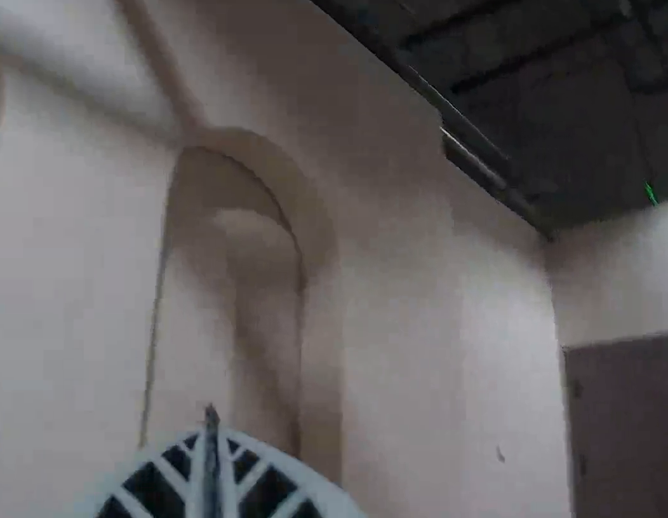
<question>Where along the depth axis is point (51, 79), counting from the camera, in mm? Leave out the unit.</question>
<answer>1456</answer>
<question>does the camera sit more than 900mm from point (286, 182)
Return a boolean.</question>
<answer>True</answer>
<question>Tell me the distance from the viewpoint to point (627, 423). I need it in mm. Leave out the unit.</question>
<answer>3976</answer>
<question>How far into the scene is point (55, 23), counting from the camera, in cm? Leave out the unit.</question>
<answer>150.5</answer>
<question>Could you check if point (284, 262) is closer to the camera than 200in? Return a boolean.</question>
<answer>True</answer>
